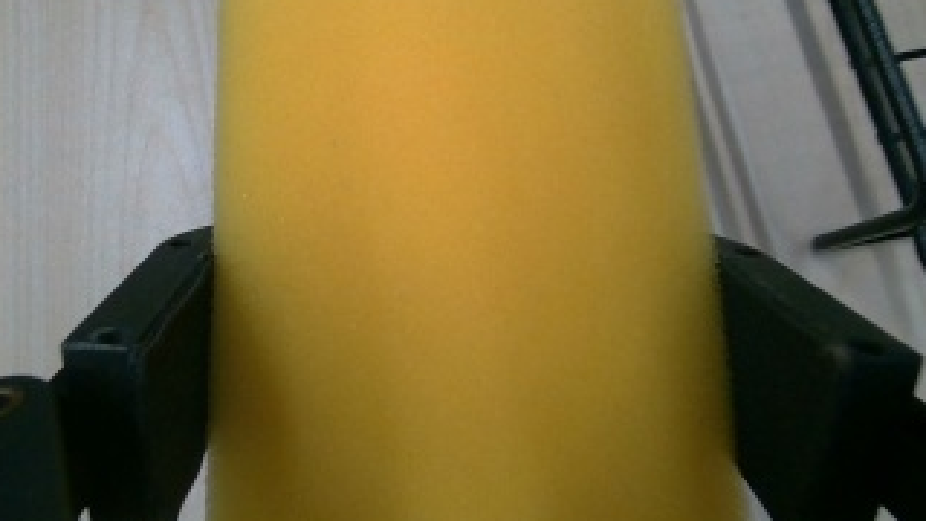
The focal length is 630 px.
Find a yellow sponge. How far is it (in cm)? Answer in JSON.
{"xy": [470, 412], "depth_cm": 7.0}
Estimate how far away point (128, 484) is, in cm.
6.1
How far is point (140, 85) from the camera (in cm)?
18.7
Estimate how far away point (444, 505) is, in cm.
6.8
